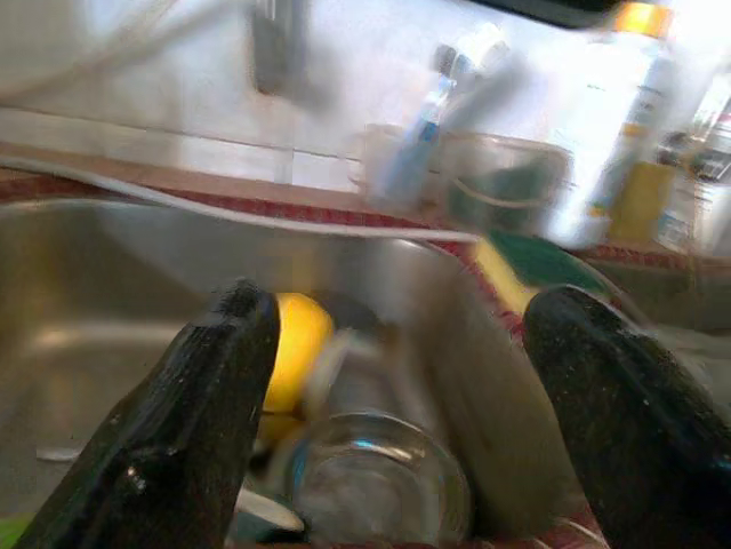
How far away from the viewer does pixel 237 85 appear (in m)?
0.436

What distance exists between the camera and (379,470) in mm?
347

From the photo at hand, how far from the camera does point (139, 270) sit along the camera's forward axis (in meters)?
0.415

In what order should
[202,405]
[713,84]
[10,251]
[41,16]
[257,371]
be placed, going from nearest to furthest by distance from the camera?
[202,405] < [257,371] < [10,251] < [41,16] < [713,84]

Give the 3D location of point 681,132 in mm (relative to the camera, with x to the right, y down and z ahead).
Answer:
(346, -156, 514)

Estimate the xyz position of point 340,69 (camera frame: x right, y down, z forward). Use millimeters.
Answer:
(-30, -195, 442)

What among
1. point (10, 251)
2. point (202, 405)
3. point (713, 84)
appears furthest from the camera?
point (713, 84)

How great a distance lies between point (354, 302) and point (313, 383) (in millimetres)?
112

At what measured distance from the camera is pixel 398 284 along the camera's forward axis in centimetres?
45.0

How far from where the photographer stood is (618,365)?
72 millimetres

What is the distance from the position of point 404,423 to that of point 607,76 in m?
0.346

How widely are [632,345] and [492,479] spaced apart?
0.268 m

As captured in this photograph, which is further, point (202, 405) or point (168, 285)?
point (168, 285)

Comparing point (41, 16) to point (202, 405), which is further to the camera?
point (41, 16)

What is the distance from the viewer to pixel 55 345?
39.1 centimetres

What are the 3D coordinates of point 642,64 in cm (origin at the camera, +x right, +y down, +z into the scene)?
(22.6, -17.3, 38.4)

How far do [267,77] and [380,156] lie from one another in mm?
120

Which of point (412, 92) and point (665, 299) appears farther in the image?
point (665, 299)

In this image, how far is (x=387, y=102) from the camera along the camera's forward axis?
46.1cm

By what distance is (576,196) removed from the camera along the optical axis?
438 mm

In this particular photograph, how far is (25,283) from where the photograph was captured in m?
0.366

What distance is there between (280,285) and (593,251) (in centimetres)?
32.5

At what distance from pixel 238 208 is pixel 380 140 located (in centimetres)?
14.5
